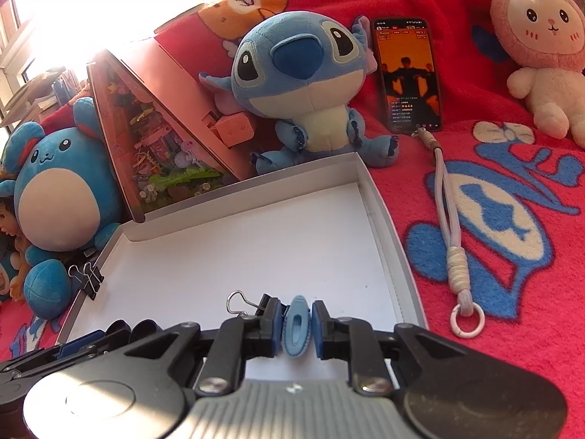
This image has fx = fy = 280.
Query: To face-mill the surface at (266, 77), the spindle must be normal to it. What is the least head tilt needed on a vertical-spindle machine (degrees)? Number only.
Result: 83
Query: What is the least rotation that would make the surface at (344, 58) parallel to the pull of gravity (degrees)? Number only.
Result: 5
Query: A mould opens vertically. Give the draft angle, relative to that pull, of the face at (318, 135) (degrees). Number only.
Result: 22
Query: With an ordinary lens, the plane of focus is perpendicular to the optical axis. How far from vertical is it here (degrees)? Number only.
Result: 37
